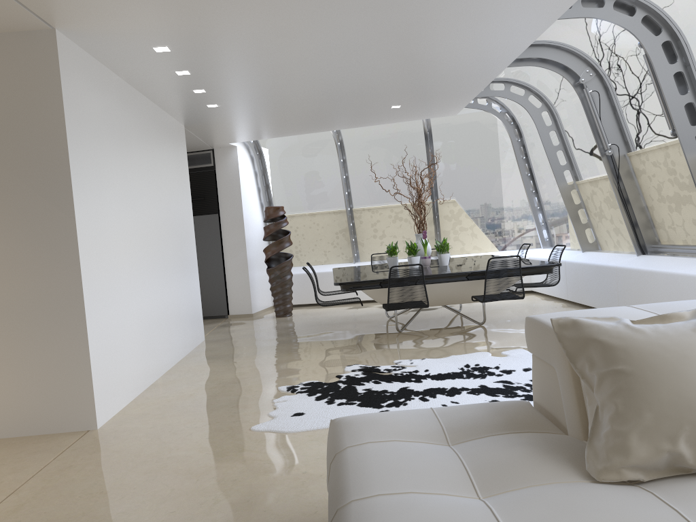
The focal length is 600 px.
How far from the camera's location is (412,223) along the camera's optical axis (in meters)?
10.9

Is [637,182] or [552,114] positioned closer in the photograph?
[637,182]

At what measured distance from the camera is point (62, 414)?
4.40 meters

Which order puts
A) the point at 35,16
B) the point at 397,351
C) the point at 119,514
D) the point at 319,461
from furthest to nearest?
the point at 397,351
the point at 35,16
the point at 319,461
the point at 119,514

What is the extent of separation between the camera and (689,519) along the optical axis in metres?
1.52

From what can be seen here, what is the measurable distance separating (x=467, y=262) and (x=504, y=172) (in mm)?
3050

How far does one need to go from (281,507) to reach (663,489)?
1.76m

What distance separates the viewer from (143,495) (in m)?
3.16

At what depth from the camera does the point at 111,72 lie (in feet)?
17.7

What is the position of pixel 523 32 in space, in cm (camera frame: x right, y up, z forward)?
(153, 200, 528)

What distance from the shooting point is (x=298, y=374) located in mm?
5659

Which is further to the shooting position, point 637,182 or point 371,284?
point 637,182

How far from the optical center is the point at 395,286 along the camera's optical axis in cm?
653

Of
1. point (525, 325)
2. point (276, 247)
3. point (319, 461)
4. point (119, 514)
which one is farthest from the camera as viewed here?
point (276, 247)

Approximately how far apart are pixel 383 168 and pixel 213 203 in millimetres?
3028

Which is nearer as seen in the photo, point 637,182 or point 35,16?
point 35,16

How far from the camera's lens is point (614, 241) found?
812 centimetres

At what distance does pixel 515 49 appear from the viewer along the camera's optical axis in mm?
5793

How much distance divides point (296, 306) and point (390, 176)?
9.79 feet

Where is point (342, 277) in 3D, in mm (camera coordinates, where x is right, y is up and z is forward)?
(-61, -198, 7161)

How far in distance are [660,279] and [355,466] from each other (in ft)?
17.1

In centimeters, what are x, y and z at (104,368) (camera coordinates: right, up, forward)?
(-187, -82, 464)

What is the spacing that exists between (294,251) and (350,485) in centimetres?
966
